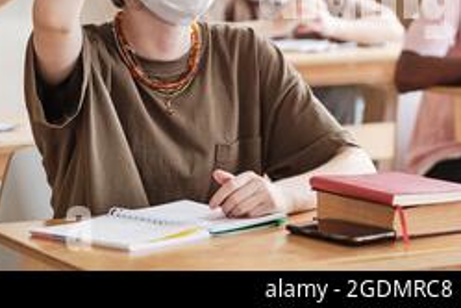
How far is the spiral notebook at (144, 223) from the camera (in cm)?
218.2
